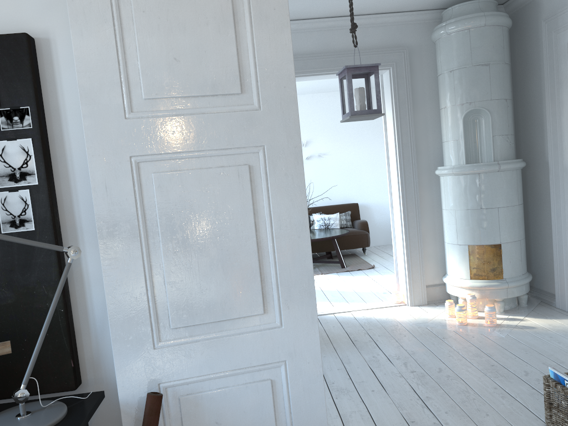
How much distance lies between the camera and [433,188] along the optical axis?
4.85 m

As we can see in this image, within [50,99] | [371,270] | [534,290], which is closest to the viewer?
[50,99]

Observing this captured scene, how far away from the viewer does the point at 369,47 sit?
15.4ft

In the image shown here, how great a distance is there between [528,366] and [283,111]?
263 centimetres

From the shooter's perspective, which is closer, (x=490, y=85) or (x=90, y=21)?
(x=90, y=21)

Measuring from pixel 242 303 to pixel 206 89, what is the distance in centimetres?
69

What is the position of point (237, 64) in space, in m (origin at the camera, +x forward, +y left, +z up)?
(1.55, 0.15, 0.50)

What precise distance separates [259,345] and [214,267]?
30cm

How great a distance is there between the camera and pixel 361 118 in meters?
3.15

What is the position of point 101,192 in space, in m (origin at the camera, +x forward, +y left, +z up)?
(1.48, 0.55, 0.09)

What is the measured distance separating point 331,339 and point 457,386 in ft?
4.24

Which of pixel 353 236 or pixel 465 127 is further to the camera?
pixel 353 236

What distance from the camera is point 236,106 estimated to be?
1563mm

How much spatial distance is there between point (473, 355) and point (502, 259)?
1165 millimetres

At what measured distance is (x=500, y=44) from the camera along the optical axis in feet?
13.9

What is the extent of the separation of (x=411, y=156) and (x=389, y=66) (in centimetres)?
88

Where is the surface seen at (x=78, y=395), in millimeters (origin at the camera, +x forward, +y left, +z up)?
(1558, 651, -549)

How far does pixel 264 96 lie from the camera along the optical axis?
5.18 ft

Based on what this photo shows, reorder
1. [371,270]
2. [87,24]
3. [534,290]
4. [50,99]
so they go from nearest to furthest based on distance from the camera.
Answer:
[87,24] < [50,99] < [534,290] < [371,270]

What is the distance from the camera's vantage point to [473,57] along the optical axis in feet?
13.8

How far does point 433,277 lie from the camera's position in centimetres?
492

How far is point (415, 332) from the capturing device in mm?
4094

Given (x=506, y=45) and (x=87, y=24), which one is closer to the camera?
(x=87, y=24)
